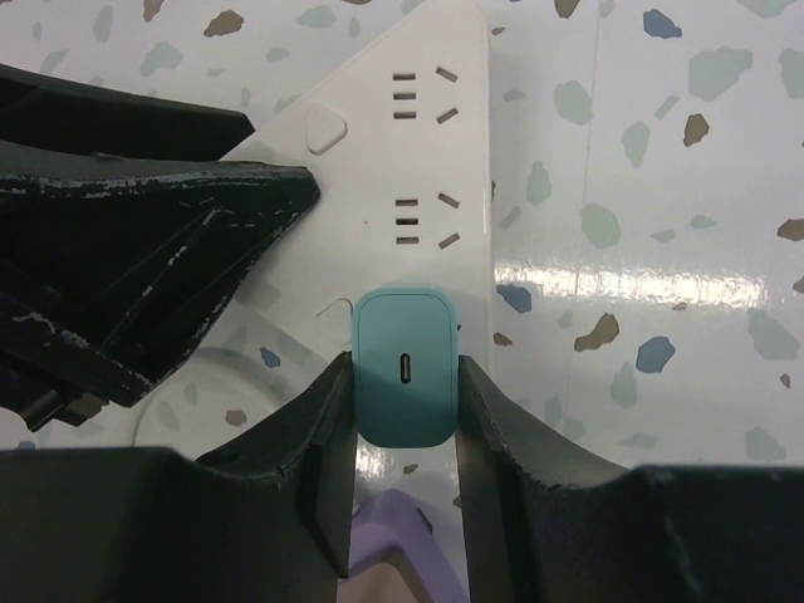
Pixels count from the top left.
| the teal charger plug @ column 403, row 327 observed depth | 0.125 metres |
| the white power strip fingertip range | 0.077 metres |
